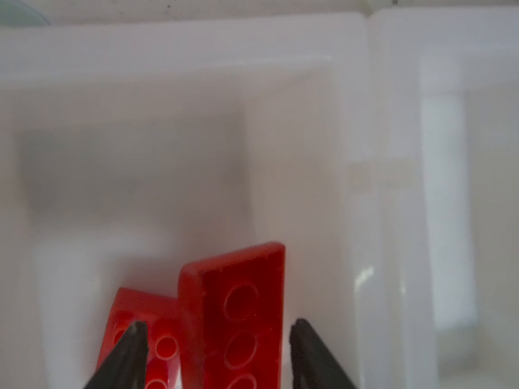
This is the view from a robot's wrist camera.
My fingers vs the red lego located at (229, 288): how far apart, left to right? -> Right: 0.2 centimetres
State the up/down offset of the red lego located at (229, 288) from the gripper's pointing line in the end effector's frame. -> Up: 2.0 centimetres
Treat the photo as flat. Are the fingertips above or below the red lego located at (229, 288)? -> Below
